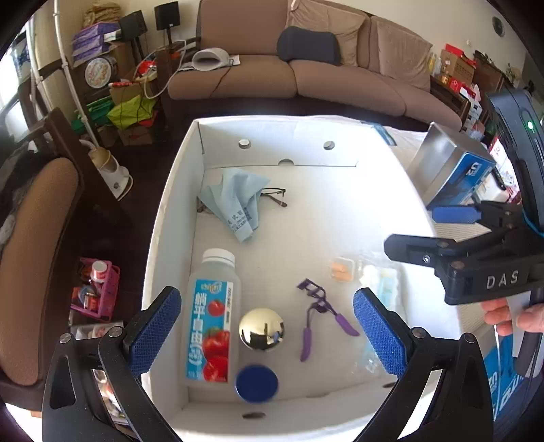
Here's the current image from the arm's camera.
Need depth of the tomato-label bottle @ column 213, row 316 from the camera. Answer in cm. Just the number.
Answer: 19.2
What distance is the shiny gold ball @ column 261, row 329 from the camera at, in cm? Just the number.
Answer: 19.4
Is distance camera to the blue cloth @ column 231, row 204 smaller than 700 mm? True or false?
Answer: true
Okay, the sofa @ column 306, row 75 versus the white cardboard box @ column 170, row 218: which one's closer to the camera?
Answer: white cardboard box
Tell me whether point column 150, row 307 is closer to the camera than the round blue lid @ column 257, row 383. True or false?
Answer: true
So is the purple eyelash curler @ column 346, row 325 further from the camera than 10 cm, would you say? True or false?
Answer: true
